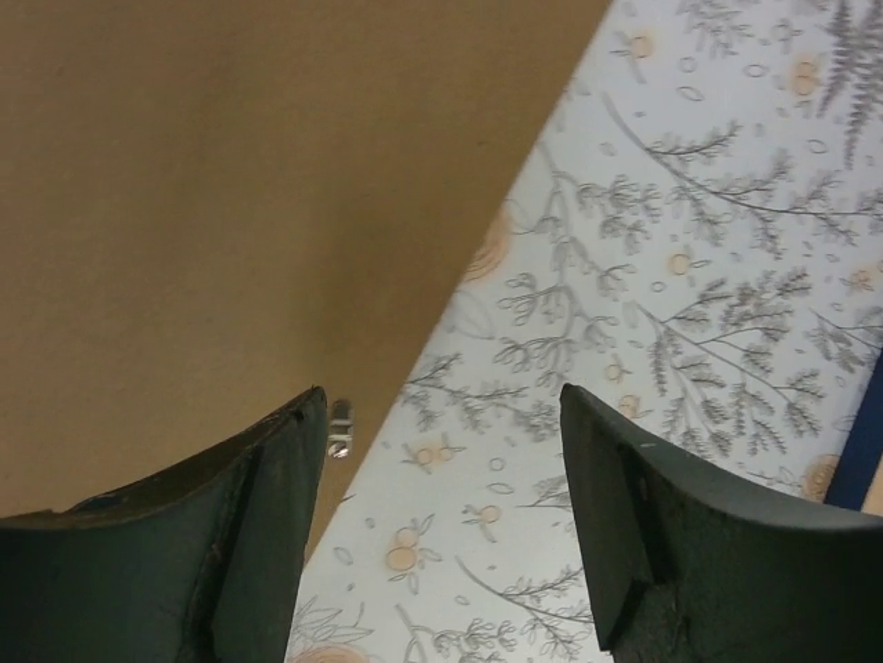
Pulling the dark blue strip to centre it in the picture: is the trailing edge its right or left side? Right.
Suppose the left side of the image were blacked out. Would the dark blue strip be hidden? No.
